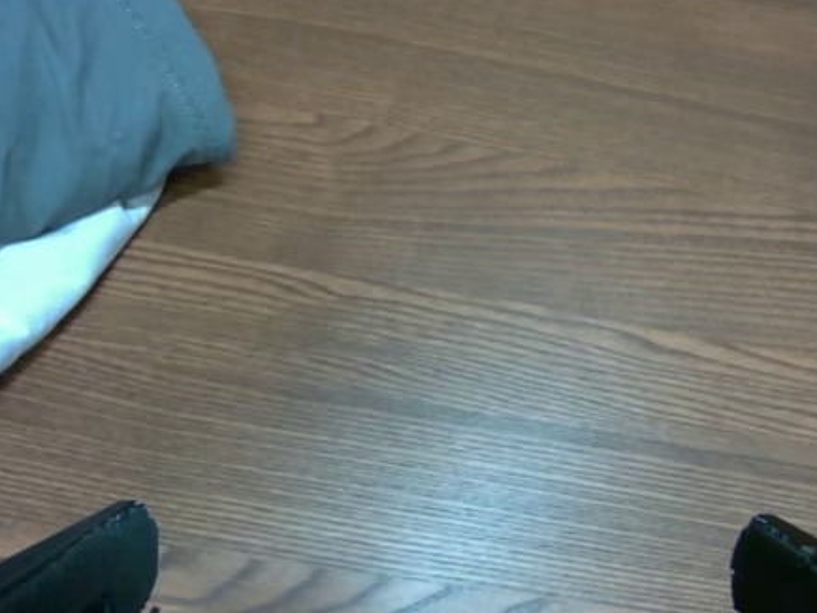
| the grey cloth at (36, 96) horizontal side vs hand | Left. |
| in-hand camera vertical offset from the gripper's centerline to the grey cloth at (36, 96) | 4 centimeters up. |
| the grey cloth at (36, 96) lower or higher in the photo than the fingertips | Higher. |
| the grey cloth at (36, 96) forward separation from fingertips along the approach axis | 24 centimeters. |
